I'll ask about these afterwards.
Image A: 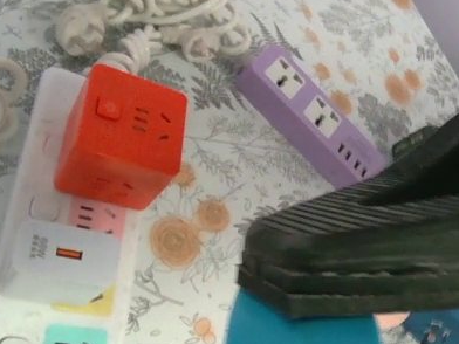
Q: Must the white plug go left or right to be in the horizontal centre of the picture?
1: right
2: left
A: 1
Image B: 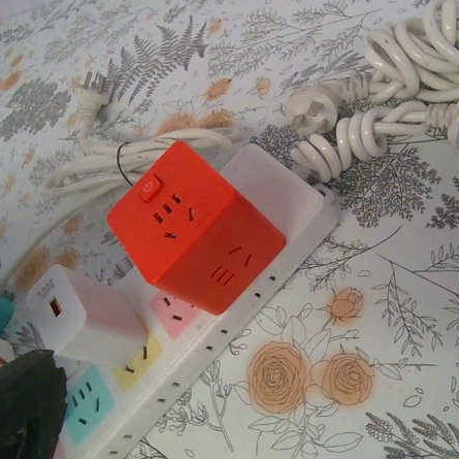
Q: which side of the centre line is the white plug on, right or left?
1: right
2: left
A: 2
